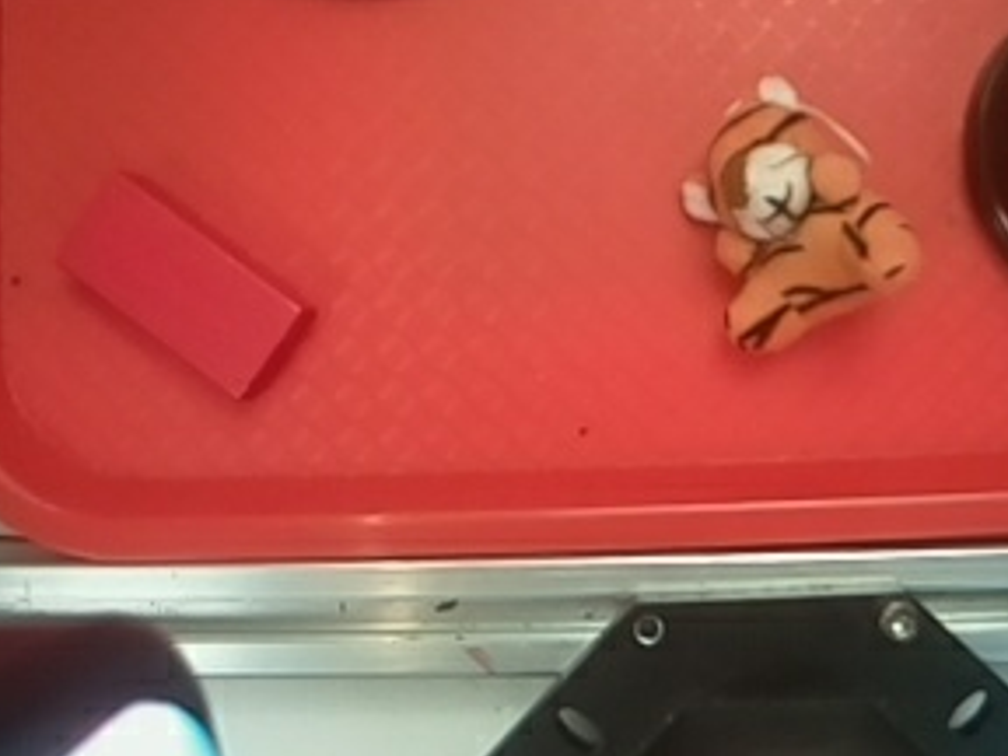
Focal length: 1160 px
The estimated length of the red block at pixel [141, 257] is 6 cm.
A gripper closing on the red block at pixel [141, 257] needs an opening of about 3 cm.
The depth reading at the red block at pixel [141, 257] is 28 cm.
